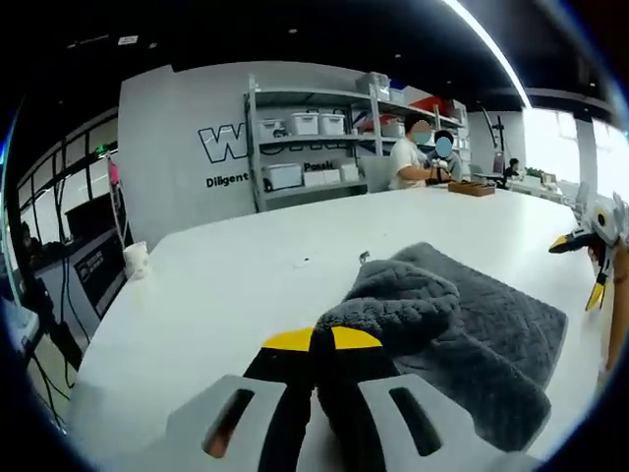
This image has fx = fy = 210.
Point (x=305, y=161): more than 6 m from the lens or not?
No
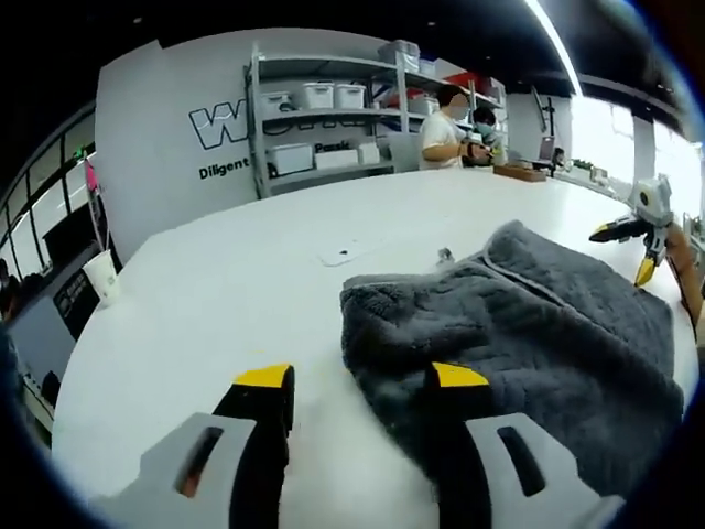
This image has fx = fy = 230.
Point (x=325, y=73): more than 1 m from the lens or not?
Yes
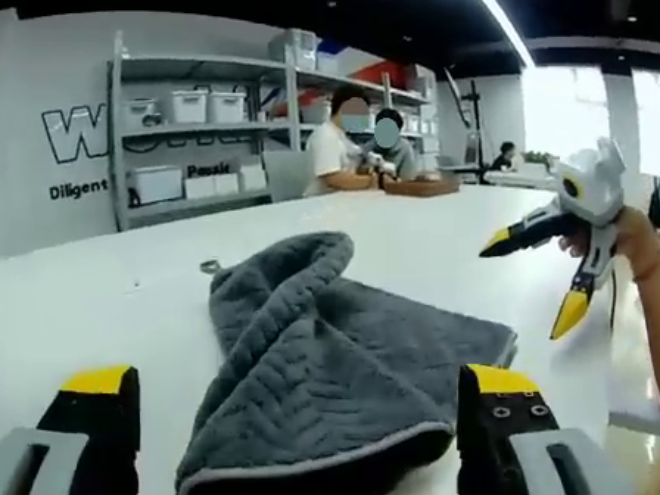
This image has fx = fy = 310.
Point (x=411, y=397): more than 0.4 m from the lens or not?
No
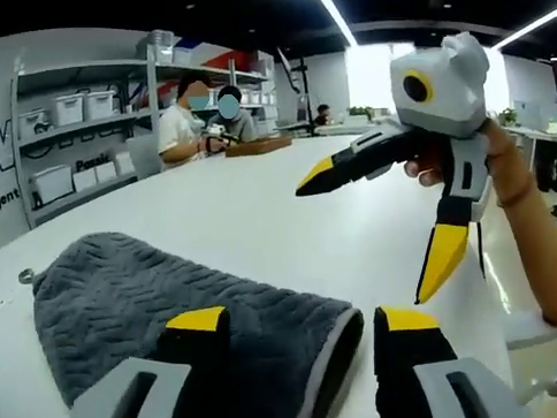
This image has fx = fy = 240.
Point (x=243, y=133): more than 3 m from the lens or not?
No
